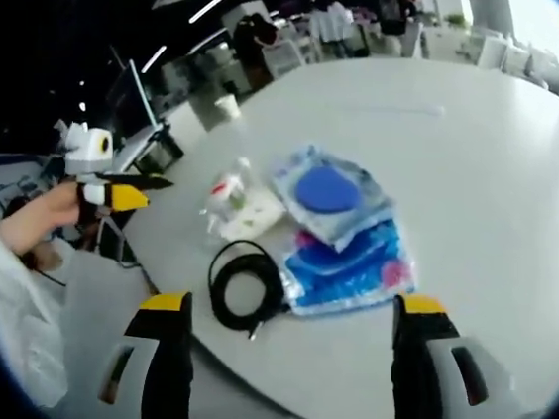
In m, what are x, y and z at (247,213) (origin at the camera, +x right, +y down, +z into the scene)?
(-0.041, 0.005, 0.268)

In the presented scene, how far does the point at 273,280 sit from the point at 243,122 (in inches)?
22.45

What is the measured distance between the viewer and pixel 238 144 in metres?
0.545

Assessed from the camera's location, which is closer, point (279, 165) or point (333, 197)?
point (333, 197)

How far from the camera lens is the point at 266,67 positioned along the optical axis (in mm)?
2747

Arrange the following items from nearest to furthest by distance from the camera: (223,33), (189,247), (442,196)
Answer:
(442,196) → (189,247) → (223,33)

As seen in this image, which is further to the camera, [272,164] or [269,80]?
[269,80]

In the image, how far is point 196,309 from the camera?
261 millimetres

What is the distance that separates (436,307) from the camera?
71mm

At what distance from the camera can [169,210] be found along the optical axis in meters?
0.465

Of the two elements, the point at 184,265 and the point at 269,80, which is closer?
the point at 184,265

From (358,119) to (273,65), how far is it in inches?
108.27

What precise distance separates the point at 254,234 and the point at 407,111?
42.2 centimetres

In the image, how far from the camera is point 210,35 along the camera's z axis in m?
3.334

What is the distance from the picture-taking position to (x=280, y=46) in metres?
2.136

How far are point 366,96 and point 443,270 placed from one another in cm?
49.3

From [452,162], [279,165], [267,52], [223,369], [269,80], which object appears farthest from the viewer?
[269,80]

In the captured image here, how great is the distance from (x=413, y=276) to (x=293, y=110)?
0.538m

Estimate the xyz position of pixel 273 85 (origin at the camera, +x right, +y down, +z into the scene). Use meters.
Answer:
(-0.036, -0.581, 0.863)

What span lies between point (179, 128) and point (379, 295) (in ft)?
6.894

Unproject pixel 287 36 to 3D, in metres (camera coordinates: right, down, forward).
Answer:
(0.098, -2.797, 2.529)

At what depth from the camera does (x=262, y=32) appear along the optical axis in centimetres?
227.4

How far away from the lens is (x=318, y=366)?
0.165 metres
